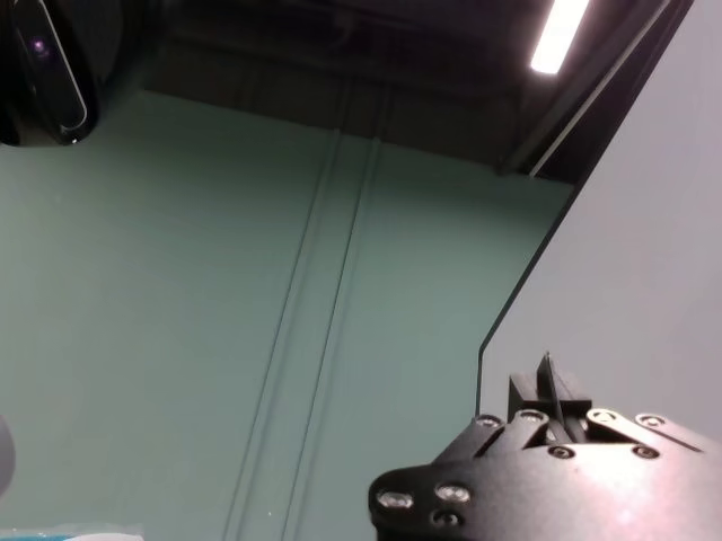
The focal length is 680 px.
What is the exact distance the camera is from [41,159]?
2.020 m

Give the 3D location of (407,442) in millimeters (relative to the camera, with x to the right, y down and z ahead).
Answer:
(90, 401, 1683)

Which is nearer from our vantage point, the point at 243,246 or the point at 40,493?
the point at 40,493

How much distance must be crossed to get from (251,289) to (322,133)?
2.141 feet

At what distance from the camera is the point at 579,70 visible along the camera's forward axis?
6.393ft

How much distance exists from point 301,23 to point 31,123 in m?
2.232

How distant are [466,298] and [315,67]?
100.9 centimetres

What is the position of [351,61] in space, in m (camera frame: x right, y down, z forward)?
(-0.069, -0.758, 2.377)

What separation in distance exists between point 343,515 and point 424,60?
1576mm

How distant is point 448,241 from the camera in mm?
2058

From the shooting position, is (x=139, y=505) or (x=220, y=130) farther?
(x=220, y=130)

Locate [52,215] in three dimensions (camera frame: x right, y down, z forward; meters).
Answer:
(-0.887, -0.178, 1.916)

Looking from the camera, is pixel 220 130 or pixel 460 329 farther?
pixel 220 130

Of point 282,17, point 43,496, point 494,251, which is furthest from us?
point 282,17

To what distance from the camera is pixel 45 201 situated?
194.0 centimetres

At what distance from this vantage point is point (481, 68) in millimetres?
2409

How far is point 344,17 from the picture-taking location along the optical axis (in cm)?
232.8

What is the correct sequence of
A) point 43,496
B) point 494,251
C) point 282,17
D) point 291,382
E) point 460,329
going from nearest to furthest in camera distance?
1. point 43,496
2. point 291,382
3. point 460,329
4. point 494,251
5. point 282,17

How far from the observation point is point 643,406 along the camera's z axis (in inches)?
19.33

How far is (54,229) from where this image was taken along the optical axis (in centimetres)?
189.1

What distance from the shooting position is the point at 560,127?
2.158 meters

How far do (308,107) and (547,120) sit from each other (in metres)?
0.785

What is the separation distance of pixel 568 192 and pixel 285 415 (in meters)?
1.197
